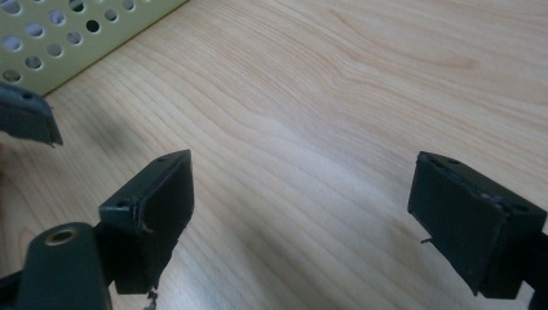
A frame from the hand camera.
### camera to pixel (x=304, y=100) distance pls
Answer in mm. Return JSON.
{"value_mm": 158}

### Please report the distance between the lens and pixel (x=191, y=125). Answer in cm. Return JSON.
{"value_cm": 16.2}

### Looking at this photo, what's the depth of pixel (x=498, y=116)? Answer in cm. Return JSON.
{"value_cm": 13.2}

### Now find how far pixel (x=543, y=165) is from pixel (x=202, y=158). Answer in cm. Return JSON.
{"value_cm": 15.3}

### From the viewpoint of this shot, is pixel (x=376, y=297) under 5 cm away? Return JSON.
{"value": false}

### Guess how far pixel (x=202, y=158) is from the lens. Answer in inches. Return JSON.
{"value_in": 5.9}

